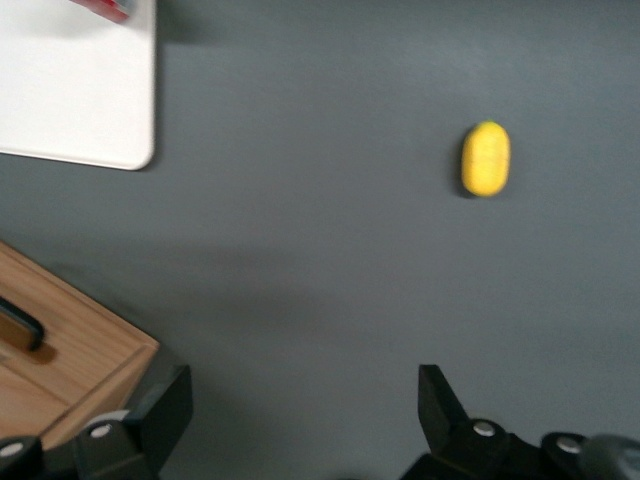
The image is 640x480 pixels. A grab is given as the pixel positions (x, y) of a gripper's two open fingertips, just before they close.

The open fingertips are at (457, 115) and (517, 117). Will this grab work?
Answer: No

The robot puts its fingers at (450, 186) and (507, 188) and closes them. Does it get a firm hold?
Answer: Yes

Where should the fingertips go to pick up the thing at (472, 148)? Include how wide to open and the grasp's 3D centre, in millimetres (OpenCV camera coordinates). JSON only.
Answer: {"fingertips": [[453, 158], [509, 159]], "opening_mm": 66, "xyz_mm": [187, -97, 459]}

